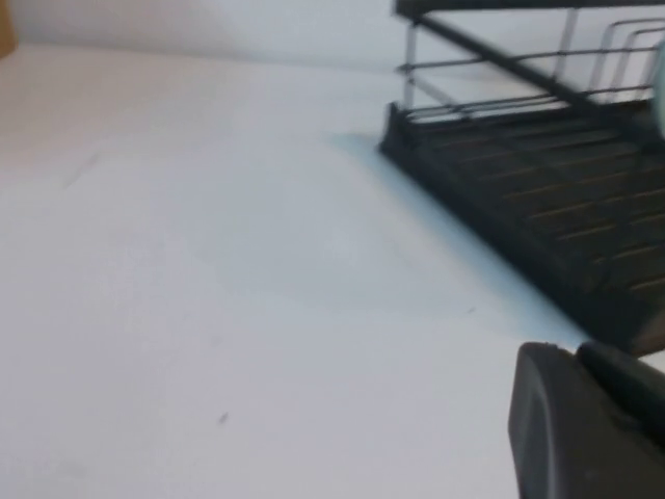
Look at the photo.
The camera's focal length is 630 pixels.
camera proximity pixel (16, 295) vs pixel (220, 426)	Pixel (220, 426)
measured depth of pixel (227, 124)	62.4 cm
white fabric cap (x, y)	Not found
